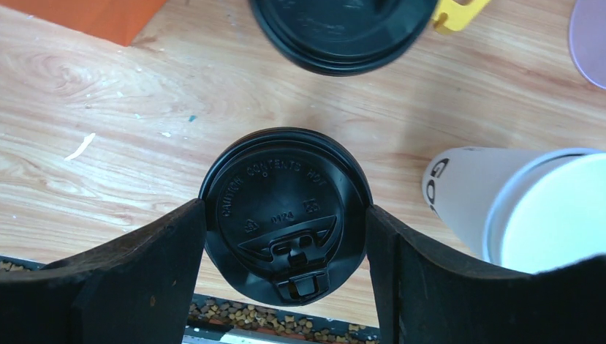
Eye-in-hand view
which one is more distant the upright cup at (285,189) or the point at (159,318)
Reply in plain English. The upright cup at (285,189) is the more distant one.
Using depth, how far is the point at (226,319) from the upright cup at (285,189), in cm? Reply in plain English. 22.5 cm or so.
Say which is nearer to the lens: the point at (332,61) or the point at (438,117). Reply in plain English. The point at (332,61) is nearer the lens.
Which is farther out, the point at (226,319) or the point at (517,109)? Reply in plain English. The point at (226,319) is deeper.
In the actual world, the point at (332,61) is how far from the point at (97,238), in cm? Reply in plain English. Straight line: 25.6 cm.
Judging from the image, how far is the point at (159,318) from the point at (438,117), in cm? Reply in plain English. Roughly 24.6 cm.
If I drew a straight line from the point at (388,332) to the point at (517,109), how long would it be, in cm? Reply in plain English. Roughly 24.3 cm in a straight line.
